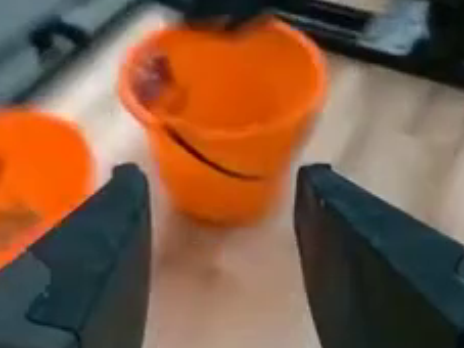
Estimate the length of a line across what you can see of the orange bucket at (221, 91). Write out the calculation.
Physical size: about 15.7 cm
Edge pixels: (124, 66), (298, 148)
Size in the image = sqrt((298 - 124)^2 + (148 - 66)^2) = 192 px
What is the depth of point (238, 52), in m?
0.609
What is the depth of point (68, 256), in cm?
7.3
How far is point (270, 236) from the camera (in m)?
0.567
